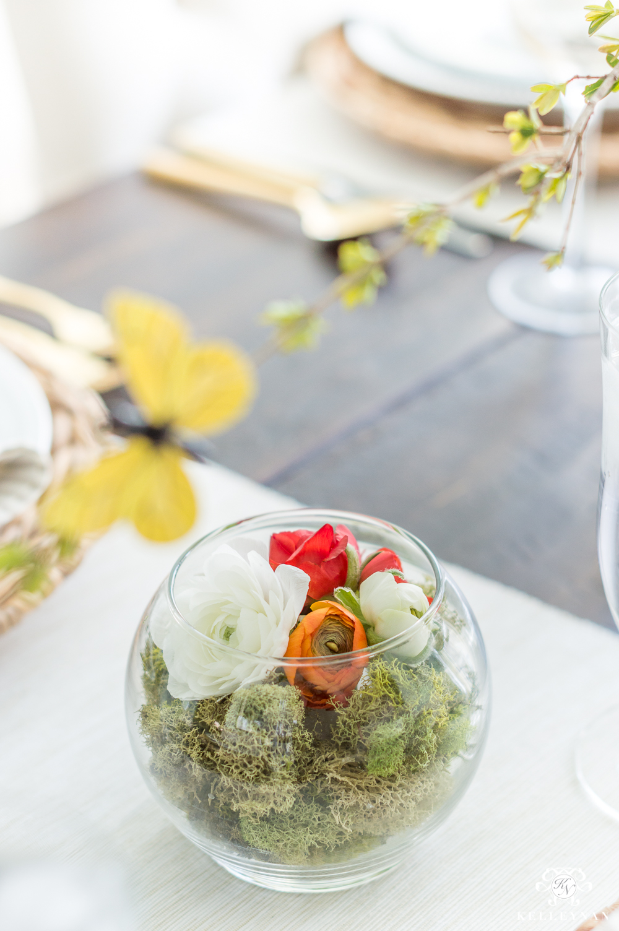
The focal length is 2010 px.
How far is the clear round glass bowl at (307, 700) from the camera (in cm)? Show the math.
Opposite edges: (307, 510), (307, 891)
Real size ~ 14.0 cm
Size in the image = 891 - 510 = 381 px
Distance = focal length * real size / size in the image = 2010 * 14.0 / 381 = 73.9 cm
